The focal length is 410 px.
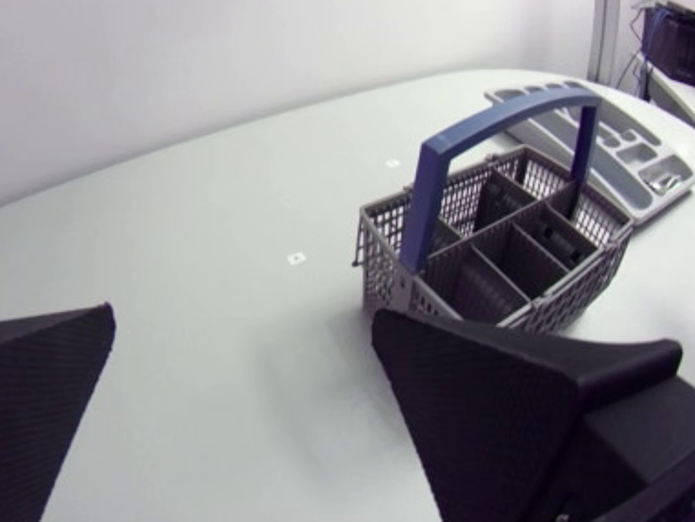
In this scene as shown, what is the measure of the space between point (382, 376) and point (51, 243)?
0.474 metres

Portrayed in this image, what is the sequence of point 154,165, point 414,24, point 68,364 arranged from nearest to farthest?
1. point 68,364
2. point 154,165
3. point 414,24

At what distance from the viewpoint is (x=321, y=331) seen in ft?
1.272

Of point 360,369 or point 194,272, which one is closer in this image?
point 360,369

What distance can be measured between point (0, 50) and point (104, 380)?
1.753 ft

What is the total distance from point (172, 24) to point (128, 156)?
0.824 ft

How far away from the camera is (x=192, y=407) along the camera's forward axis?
32.4 centimetres

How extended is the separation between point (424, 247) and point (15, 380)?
240mm

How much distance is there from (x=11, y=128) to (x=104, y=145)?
6.86 inches

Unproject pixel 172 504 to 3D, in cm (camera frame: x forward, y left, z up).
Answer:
(25.9, 12.0, -19.3)

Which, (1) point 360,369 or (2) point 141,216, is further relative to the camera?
(2) point 141,216

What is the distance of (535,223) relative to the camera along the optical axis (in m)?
0.349

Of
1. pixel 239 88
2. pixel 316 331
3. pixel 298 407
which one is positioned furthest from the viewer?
pixel 239 88

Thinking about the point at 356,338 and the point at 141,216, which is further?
the point at 141,216

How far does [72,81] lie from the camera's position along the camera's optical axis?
506mm

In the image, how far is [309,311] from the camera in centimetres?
40.6

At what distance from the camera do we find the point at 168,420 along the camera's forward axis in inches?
12.29

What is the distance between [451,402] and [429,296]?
188mm

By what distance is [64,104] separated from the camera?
0.523 meters

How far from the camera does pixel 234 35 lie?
0.612m

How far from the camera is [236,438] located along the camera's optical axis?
0.306m

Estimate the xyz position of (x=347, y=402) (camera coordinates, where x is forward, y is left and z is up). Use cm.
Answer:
(33.4, -0.4, -11.8)

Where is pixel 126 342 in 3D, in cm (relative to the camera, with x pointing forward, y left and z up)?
(36.8, 21.6, -8.7)
